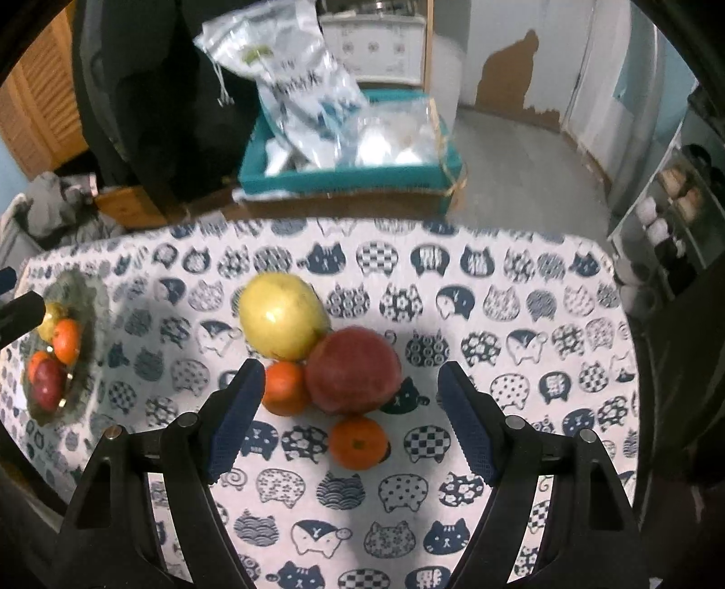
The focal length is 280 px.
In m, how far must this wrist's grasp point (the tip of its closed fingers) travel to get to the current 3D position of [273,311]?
0.10

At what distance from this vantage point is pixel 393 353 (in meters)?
0.19

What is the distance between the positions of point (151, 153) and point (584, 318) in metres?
0.76

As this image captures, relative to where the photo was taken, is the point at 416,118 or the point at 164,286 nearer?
the point at 164,286

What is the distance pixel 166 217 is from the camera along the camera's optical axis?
0.76 m

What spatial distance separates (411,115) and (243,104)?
324mm

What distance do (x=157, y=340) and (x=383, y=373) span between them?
0.23 m

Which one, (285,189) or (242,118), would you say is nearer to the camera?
(285,189)

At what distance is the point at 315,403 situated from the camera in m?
0.20

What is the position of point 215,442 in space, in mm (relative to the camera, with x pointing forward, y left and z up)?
(66, 39, -43)

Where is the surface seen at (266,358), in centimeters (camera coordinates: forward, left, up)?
(24.6, 7.8, -6.0)

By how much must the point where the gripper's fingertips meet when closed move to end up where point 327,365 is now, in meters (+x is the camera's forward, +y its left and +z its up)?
(0.056, 0.017, -0.012)

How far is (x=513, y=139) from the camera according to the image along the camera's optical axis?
1.05m

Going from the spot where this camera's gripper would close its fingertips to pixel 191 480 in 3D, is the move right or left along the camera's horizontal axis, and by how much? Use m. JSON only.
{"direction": "left", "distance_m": 0.041}

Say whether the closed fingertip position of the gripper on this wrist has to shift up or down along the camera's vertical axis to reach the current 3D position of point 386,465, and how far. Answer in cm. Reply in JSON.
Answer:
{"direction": "down", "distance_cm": 10.8}

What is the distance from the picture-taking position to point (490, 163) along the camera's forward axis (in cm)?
95.3

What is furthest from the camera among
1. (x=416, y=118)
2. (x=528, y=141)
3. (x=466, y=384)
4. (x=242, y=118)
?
(x=528, y=141)

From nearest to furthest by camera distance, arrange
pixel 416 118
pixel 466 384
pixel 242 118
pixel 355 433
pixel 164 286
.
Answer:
pixel 466 384
pixel 355 433
pixel 164 286
pixel 416 118
pixel 242 118

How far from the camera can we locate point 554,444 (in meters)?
0.06

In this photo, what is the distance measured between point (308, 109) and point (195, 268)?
302mm

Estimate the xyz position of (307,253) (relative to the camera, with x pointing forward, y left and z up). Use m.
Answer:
(0.282, 0.043, 0.041)

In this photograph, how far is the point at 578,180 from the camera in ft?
3.00

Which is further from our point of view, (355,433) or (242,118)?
(242,118)

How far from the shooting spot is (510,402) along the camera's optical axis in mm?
214

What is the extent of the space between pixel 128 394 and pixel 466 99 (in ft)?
5.57

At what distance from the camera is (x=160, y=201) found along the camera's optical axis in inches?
28.28

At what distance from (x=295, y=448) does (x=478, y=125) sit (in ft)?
4.85
